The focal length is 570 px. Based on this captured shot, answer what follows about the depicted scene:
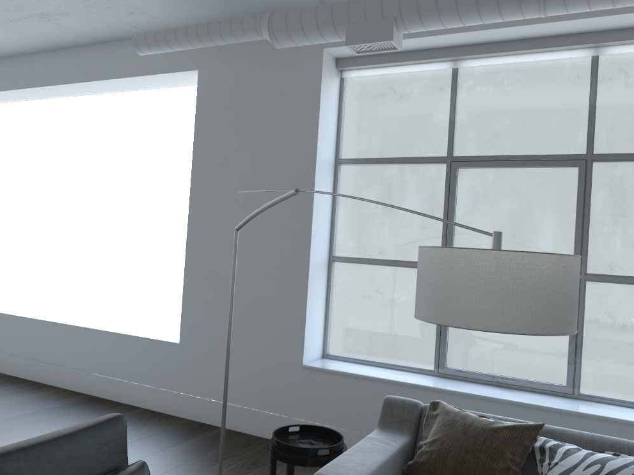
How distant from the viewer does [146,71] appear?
500 cm

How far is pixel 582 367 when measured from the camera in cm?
1761

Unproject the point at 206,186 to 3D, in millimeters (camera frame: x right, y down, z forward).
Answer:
(-899, -418, 4633)

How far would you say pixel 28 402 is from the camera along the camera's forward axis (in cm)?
476

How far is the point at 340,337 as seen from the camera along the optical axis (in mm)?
15837

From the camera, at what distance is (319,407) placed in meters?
4.08

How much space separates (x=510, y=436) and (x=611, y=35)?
2.57 metres

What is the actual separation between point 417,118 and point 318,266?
14.6 meters

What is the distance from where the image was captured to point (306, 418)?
13.5ft

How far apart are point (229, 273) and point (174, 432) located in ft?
4.14

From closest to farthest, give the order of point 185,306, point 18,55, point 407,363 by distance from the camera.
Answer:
point 185,306 < point 18,55 < point 407,363

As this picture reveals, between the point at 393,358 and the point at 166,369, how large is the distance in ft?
40.2

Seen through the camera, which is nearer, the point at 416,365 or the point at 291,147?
the point at 291,147

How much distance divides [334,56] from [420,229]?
1336 cm

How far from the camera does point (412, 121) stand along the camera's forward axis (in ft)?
58.6

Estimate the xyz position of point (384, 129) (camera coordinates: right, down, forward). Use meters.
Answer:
(2.00, -3.22, 16.92)

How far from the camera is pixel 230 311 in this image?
10.5ft

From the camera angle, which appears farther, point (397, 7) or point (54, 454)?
point (397, 7)

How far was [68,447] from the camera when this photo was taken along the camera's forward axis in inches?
82.8

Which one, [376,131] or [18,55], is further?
[376,131]

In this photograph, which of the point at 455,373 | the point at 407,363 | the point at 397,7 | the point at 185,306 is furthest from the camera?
the point at 407,363

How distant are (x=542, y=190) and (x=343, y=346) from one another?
8710 mm

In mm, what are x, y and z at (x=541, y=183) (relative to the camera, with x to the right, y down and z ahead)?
(7405, -1793, 18729)
